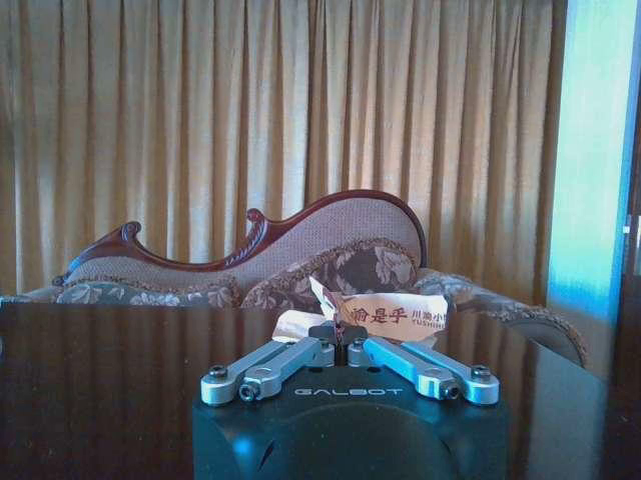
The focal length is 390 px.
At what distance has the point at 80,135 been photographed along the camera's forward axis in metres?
2.25

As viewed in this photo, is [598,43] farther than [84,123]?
No

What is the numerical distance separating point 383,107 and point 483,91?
623 mm

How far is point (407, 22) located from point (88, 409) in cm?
259.4

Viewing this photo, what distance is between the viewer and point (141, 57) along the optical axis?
2.24 metres

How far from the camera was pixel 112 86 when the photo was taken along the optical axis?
7.344 feet

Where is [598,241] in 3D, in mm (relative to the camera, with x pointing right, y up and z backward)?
(1231, 2, -1702)

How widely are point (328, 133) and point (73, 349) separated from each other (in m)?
2.08

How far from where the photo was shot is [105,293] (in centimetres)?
152.5

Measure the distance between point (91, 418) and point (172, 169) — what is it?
216.5cm

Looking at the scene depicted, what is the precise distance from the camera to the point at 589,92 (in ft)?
5.88

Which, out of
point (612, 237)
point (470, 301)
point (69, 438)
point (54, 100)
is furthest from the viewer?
point (54, 100)

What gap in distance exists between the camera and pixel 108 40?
2219mm

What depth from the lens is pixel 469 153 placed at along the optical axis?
2426 millimetres

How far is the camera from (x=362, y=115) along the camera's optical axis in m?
2.36

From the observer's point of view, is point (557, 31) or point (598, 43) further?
point (557, 31)

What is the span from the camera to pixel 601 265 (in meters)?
1.68

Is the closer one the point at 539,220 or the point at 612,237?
the point at 612,237

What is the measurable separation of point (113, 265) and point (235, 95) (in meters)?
1.19

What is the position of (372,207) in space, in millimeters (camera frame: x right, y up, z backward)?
(254, 159, -1808)

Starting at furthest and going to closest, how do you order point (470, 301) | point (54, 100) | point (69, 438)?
point (54, 100) > point (470, 301) > point (69, 438)

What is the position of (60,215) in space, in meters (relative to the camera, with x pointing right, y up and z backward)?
(-1.510, 0.156, -2.289)

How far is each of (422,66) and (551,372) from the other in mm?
2310
